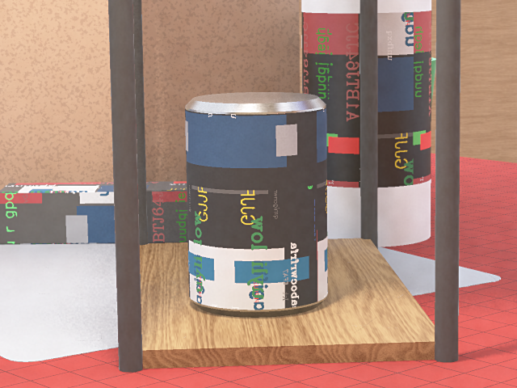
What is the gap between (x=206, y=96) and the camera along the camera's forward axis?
2.579 ft

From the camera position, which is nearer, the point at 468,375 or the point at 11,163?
the point at 468,375

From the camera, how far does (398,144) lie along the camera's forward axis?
0.982 metres

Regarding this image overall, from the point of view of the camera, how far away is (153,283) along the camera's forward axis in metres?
0.845

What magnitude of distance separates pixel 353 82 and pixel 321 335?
0.947 feet

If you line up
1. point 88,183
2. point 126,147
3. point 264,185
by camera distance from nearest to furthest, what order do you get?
point 126,147
point 264,185
point 88,183

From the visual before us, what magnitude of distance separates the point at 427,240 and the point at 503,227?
74mm

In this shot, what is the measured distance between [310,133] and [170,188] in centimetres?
27.4

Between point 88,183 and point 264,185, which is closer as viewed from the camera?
point 264,185

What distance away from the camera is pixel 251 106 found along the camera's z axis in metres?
0.743

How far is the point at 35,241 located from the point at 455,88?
1.370 ft

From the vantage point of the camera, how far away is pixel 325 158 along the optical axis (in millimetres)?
774

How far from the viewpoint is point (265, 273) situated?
753mm

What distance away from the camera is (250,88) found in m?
1.070

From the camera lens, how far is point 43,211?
1011 mm

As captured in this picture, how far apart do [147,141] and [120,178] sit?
0.388 m

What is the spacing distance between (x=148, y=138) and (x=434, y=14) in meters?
2.981

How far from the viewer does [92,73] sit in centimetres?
105.6

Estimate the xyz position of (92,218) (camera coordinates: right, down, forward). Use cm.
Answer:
(-11.3, 1.7, 101.1)

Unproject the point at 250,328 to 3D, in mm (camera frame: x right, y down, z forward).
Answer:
(-4, 67, 738)

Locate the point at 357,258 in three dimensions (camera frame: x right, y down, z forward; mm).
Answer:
(61, 39, 908)

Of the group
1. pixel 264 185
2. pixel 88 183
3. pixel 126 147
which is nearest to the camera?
pixel 126 147
